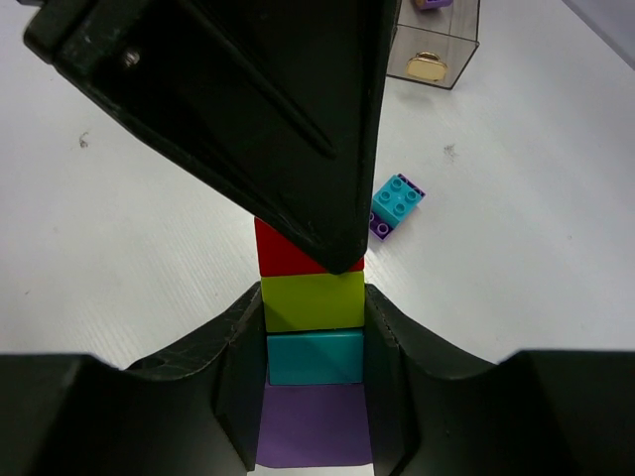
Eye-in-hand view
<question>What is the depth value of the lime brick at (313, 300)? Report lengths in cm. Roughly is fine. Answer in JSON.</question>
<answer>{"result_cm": 12}</answer>
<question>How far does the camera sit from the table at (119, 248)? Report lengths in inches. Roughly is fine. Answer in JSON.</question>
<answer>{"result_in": 13}</answer>
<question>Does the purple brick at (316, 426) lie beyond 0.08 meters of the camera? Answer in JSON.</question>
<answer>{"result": true}</answer>
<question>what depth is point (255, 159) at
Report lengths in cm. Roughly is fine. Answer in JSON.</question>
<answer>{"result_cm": 9}</answer>
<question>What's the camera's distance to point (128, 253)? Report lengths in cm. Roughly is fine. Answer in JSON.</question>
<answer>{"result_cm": 34}</answer>
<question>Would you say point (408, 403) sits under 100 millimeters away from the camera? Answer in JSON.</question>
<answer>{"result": true}</answer>
